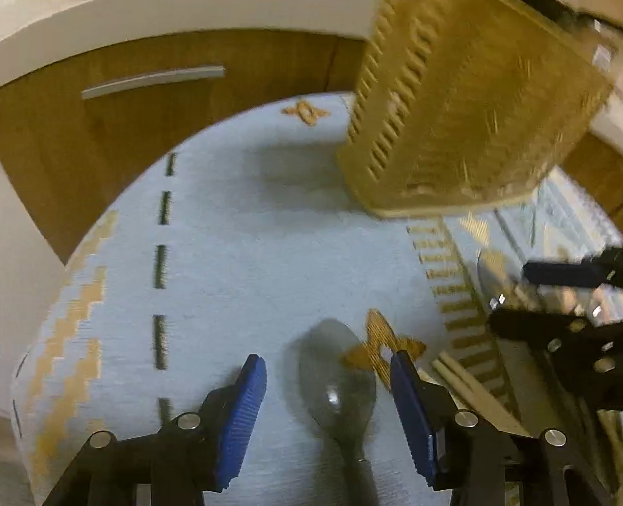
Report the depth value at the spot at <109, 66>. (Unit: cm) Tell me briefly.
Looking through the camera, the spot at <109, 66> is about 20.2 cm away.
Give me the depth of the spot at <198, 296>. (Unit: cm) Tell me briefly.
Relative to the camera, the spot at <198, 296> sits at a depth of 14.2 cm.
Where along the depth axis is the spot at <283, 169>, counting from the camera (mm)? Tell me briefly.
The spot at <283, 169> appears at a camera distance of 201 mm.
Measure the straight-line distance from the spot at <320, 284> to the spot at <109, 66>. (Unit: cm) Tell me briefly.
Measured point to point, the spot at <320, 284> and the spot at <109, 66> are 27.0 cm apart.
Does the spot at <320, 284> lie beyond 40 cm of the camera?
no
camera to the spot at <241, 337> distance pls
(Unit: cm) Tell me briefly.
The distance from the camera to the spot at <241, 337> is 13.4 cm.
